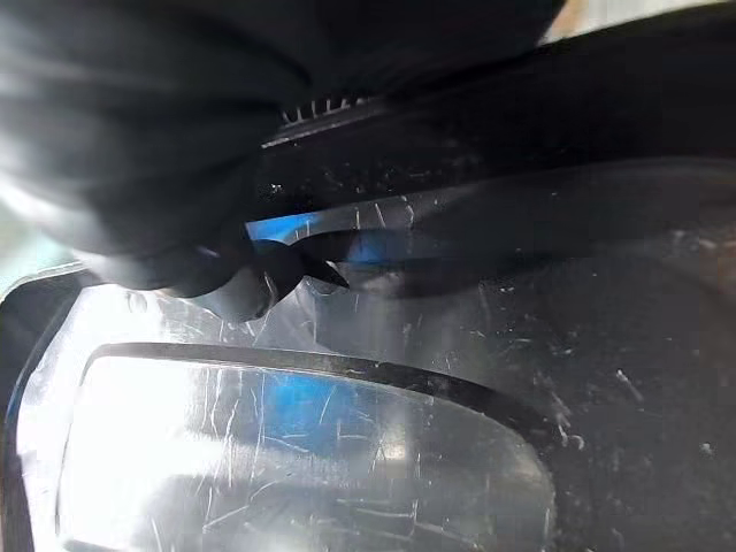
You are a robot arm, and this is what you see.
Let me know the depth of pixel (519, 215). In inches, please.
4.5 inches
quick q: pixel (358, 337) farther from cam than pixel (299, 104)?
Yes
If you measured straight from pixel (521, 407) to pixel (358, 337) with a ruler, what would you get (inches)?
2.0 inches
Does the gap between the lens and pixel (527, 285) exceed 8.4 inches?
No
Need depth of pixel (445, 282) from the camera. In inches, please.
4.4 inches
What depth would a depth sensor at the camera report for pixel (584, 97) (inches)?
3.9 inches
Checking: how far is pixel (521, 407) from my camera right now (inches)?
4.1 inches
